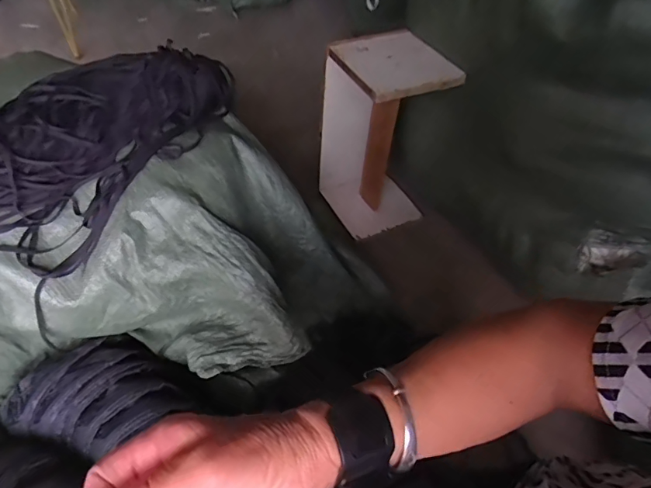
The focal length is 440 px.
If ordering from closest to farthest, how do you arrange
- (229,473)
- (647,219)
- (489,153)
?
(229,473) < (647,219) < (489,153)

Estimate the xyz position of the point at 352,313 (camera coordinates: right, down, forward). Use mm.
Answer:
(59, 152, 949)

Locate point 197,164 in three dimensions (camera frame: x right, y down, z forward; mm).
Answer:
(-213, -133, 725)

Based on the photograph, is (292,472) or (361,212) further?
(361,212)

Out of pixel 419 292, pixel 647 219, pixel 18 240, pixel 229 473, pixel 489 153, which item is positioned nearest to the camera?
pixel 229 473

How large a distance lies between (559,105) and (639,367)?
72.1cm

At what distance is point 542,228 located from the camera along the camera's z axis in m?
0.964

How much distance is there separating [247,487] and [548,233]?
36.34 inches

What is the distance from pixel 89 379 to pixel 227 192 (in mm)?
369

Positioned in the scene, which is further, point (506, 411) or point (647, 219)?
point (647, 219)

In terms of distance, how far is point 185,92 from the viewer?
0.743m

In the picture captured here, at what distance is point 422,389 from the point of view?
0.277 m

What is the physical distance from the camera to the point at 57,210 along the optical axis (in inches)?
26.04

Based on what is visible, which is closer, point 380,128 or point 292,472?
point 292,472

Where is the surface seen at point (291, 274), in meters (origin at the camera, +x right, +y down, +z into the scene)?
(-0.072, 0.064, 0.914)

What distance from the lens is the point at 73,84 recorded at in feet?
2.289

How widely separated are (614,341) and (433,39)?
0.855 metres

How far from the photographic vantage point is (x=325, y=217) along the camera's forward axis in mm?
1193

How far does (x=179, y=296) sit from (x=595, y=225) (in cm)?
80.3

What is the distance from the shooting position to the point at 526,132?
910mm

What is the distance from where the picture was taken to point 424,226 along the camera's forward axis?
1.219m

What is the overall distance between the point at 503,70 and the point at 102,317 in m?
0.834

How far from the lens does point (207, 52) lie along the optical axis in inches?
77.56
